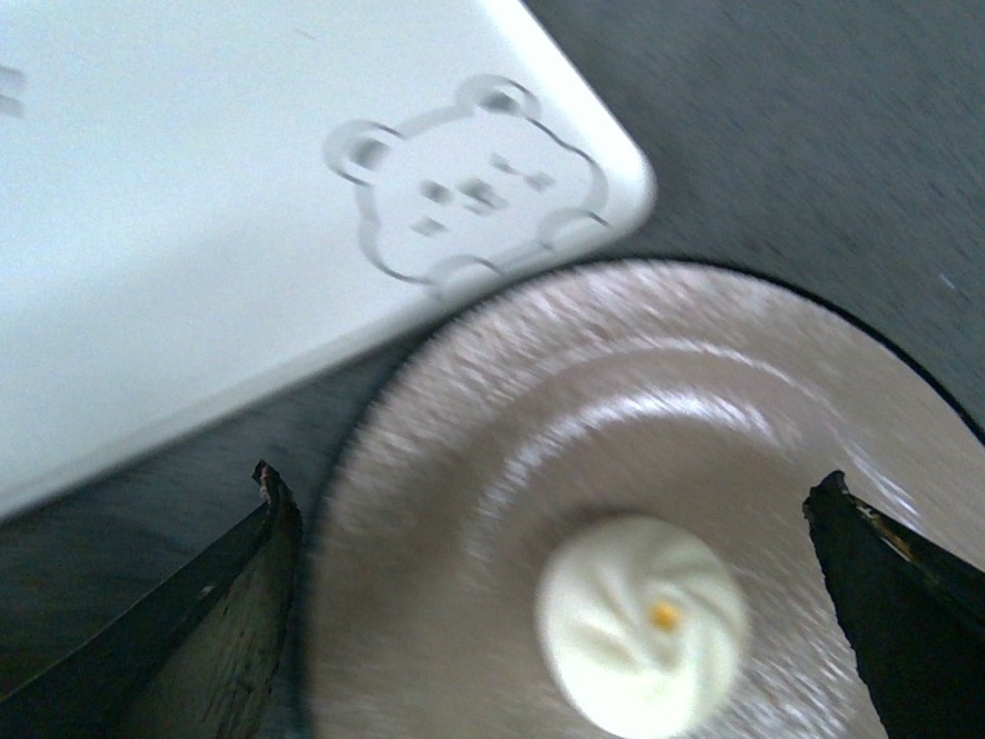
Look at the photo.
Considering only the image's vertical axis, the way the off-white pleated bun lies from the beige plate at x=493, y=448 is down.
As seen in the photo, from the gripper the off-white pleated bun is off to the right.
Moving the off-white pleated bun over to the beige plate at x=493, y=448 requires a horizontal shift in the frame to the left.
